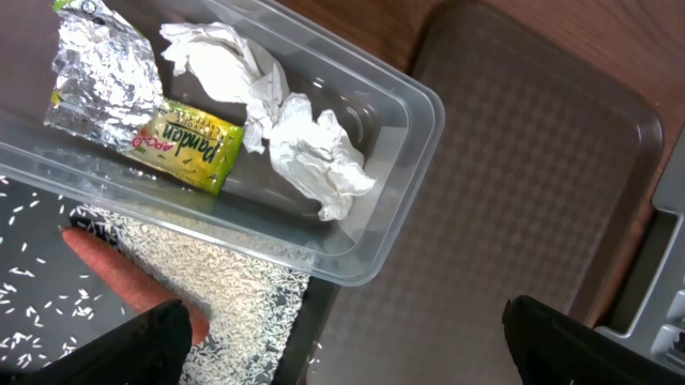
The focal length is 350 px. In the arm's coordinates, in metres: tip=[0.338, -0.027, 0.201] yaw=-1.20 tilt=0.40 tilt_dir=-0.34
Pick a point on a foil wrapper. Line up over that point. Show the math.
Foil wrapper: at (105, 101)
Where the gripper would land: (279, 195)
Gap right in the picture ≈ -0.120 m
Gap up in the picture ≈ 0.073 m
Picture right, in the arm's axes = (cos(yaw), sin(yaw)) = (cos(-1.20), sin(-1.20)) = (0.362, -0.932)
Picture up, in the arm's axes = (-sin(yaw), cos(yaw)) = (0.932, 0.362)
Move = gap right × picture right + gap up × picture up = -0.120 × (0.362, -0.932) + 0.073 × (0.932, 0.362) = (0.025, 0.138) m
Target = tip + move = (0.338, -0.027) + (0.025, 0.138) = (0.363, 0.111) m
Length of the move = √(0.025² + 0.138²) = 0.140 m
Lined up before moving (within 0.02 m)? 0.140 ≥ 0.02, so no
